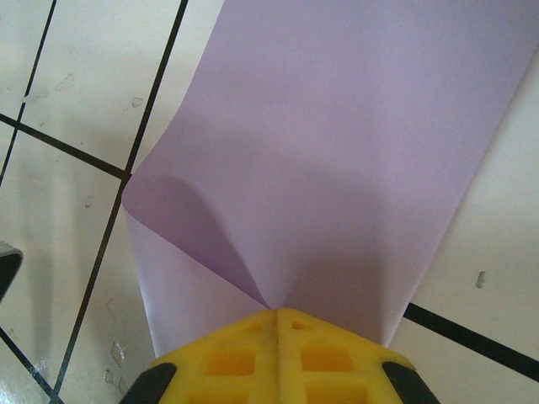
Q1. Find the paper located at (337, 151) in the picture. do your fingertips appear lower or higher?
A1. Lower.

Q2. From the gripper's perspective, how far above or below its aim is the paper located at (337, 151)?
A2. Up 4.4 cm.

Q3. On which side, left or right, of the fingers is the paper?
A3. Right.

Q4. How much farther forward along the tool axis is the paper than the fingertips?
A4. Roughly 2.3 cm.

